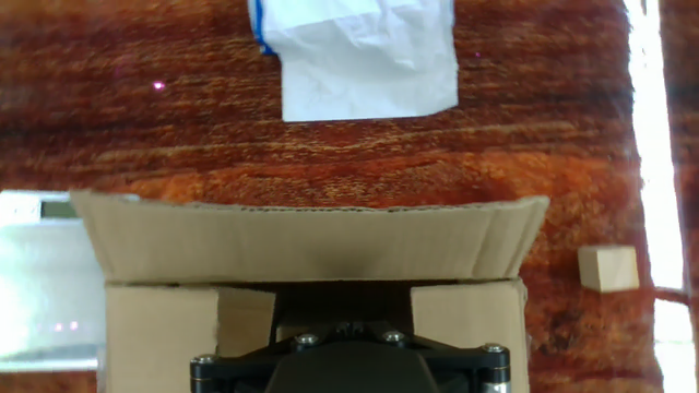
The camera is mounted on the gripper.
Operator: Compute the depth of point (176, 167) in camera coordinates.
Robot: 384 millimetres
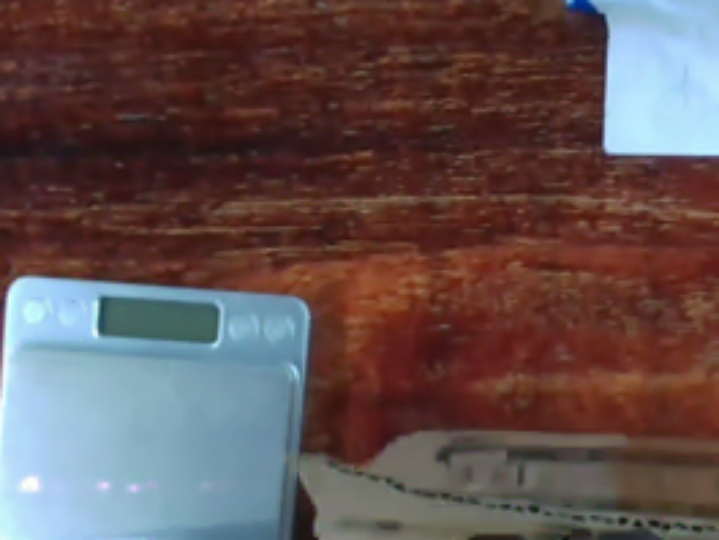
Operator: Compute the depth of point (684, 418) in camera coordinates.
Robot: 444 millimetres
